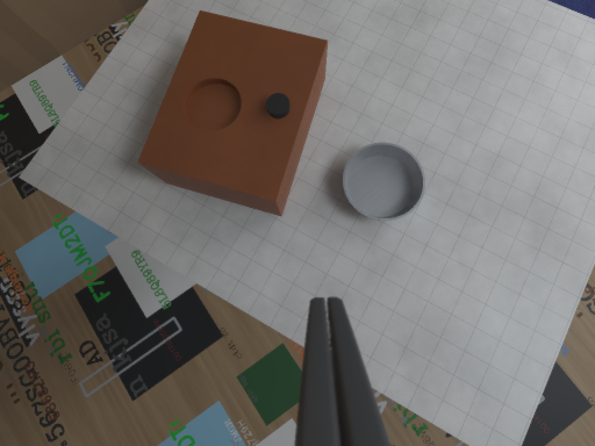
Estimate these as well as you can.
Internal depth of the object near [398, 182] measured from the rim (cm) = 1.6
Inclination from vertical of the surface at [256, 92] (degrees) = 90
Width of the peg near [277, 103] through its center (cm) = 2.0
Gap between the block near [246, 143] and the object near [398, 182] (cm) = 4.5
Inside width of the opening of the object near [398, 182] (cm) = 7.1
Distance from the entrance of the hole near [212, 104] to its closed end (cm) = 0.9
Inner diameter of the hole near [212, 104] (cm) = 5.0
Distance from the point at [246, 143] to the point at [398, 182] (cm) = 14.8
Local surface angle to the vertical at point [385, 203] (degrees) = 90
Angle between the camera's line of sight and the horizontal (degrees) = 79
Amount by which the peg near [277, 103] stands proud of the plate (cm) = 0.7
